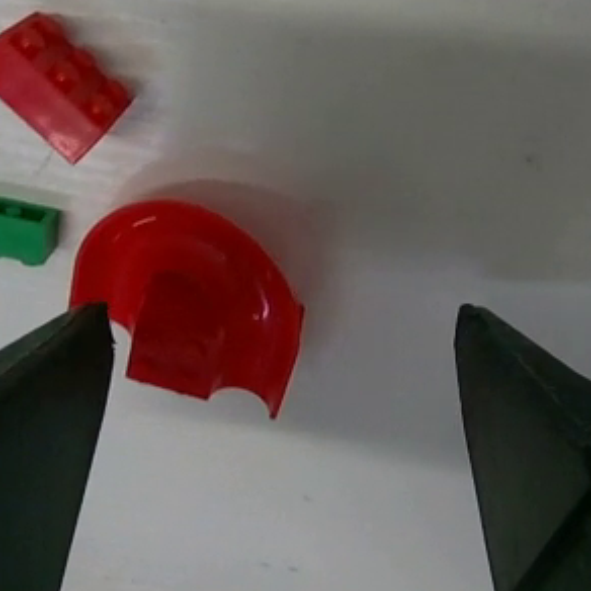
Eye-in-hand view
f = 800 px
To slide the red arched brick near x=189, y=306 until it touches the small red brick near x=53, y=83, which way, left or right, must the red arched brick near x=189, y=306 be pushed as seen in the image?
left
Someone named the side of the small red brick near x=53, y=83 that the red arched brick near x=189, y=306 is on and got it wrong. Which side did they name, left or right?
left
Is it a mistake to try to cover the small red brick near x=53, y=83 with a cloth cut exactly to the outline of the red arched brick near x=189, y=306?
no
